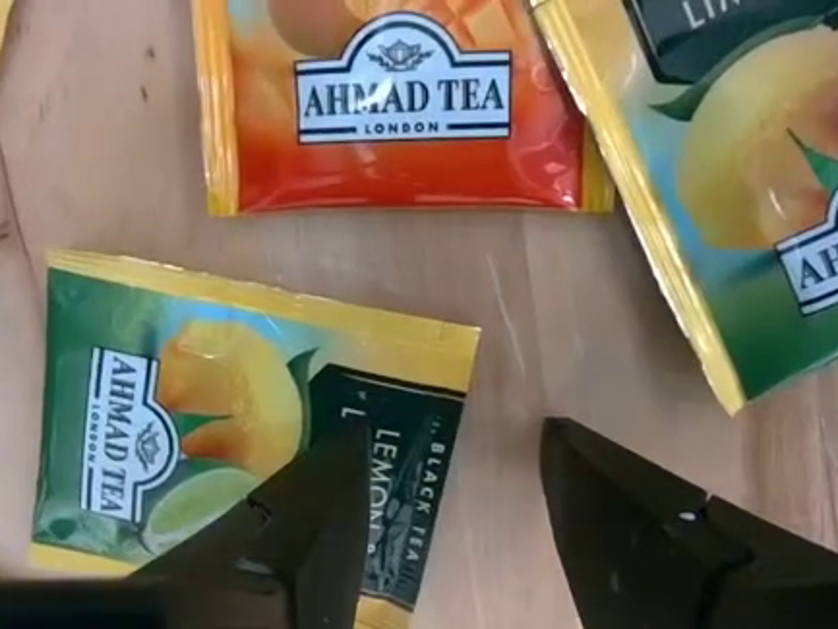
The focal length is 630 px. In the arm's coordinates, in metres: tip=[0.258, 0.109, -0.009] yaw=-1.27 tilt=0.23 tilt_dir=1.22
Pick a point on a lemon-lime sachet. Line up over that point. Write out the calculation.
Lemon-lime sachet: at (250, 444)
Where the gripper would land: (473, 446)
Offset right in the image ≈ -0.041 m
Offset up in the image ≈ -0.001 m
Image right, in the arm's axes = (cos(yaw), sin(yaw)) = (cos(-1.27), sin(-1.27)) = (0.296, -0.955)
Image up, in the arm's axes = (-sin(yaw), cos(yaw)) = (0.955, 0.296)
Move = offset right × image right + offset up × image up = -0.041 × (0.296, -0.955) + (-0.001) × (0.955, 0.296) = (-0.013, 0.039) m
Goal = tip + move = (0.258, 0.109) + (-0.013, 0.039) = (0.245, 0.148) m
Length of the move = √((-0.013)² + 0.039²) = 0.041 m
Already lined up (within 0.02 m)? 0.041 ≥ 0.02, so no
